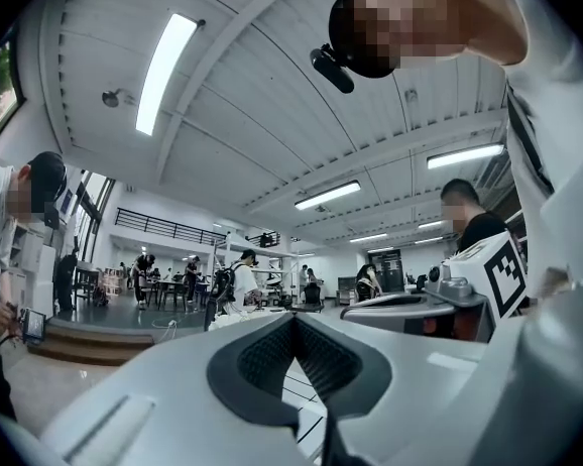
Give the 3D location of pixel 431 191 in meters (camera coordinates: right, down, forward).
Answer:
(3.174, -0.989, 2.691)

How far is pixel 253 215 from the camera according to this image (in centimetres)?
376.8

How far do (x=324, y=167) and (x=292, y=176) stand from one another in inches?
22.35

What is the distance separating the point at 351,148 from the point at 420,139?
0.91 meters

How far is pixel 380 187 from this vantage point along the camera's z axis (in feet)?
9.00

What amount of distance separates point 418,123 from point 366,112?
737 mm

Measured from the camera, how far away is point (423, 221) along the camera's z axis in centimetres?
395.8

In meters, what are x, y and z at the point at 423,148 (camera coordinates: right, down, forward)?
(1.947, -1.280, 1.685)

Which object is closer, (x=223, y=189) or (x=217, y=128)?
(x=217, y=128)

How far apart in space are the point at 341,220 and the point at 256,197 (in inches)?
90.55

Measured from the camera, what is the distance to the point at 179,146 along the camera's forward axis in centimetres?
170.6

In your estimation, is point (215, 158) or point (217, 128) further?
point (215, 158)

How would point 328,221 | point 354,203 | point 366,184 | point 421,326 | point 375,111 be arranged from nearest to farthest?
point 421,326 → point 375,111 → point 366,184 → point 354,203 → point 328,221

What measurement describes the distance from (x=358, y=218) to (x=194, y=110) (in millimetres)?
3880

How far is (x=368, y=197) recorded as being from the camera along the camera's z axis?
10.222 ft

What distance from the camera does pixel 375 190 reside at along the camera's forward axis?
9.351 feet

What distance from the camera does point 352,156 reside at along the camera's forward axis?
1.96 metres

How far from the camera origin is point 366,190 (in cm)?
286.2

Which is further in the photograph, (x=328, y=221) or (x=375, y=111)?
(x=328, y=221)

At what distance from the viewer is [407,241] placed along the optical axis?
13.985 feet

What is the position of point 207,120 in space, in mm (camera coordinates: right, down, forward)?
(-976, -1314, 1422)

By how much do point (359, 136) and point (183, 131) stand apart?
2.24m

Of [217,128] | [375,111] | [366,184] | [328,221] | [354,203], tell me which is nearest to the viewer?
[375,111]
